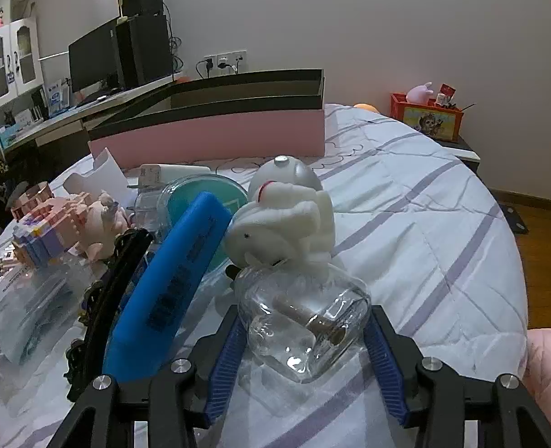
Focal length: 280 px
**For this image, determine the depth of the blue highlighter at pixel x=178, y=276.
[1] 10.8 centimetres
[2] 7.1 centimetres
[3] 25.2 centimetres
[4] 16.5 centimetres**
1

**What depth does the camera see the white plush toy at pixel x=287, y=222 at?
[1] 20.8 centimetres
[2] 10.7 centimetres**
2

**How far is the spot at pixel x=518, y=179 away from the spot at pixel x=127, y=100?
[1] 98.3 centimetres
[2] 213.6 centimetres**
2

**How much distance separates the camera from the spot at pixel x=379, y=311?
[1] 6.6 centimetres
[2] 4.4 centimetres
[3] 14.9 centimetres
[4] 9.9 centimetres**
4

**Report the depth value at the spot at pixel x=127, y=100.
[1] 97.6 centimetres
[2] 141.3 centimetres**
1

